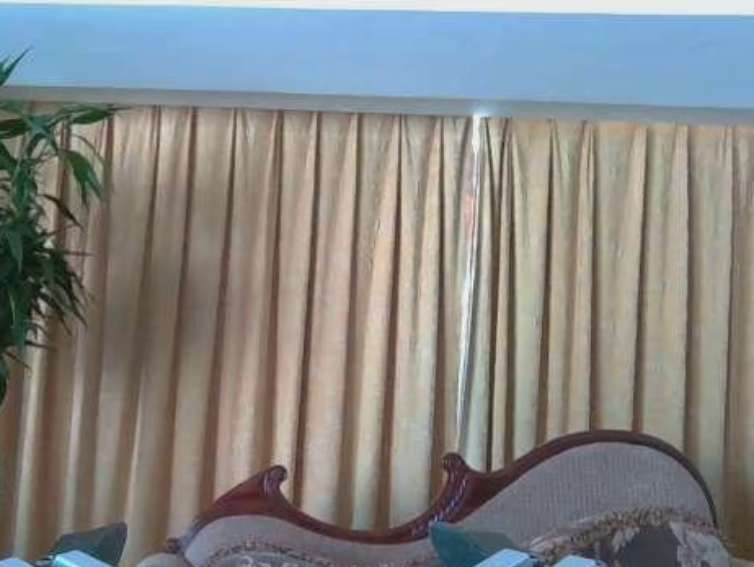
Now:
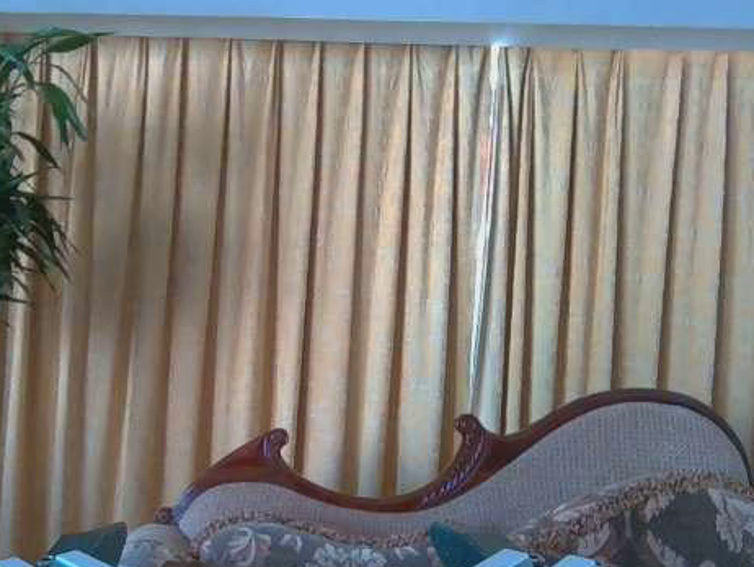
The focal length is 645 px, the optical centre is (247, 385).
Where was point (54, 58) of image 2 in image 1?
[75, 128]
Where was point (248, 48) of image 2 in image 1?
[252, 116]
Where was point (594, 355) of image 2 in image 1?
[573, 398]
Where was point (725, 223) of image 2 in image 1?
[690, 276]
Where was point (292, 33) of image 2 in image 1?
[293, 104]
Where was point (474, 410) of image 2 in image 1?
[460, 449]
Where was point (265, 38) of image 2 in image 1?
[267, 108]
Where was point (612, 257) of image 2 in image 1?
[588, 307]
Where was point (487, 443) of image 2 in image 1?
[470, 480]
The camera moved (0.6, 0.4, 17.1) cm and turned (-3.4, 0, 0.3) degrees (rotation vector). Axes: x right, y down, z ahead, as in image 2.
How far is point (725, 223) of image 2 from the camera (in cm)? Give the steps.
In image 1: (690, 276)
Lens distortion: small
Without the rotation = (690, 276) rotated by (3.4, 0, -0.3) degrees = (695, 234)
Shift in x = 695 − 725 = -30 px
Pixels from centre = 695 − 247 = 448 px
Depth = (focal length × move right − pixels from centre × move ahead) ÷ shift = (645 × 0.6 − 448 × 17.1) ÷ (-30) = (387 − 7660.8) ÷ (-30) = -7273.8 ÷ (-30) = 242.5 cm
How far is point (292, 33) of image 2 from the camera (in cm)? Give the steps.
In image 1: (293, 104)
Lens distortion: small
Without the rotation = (293, 104) rotated by (3.4, 0, -0.3) degrees = (293, 57)
Shift in y = 57 − 33 = 24 px
Pixels from centre = 57 − 385 = -328 px
Depth = (focal length × move down − pixels from centre × move ahead) ÷ shift = (645 × 0.4 − (-328) × 17.1) ÷ 24 = (258 − (-5608.8)) ÷ 24 = 5866.8 ÷ 24 = 244.5 cm
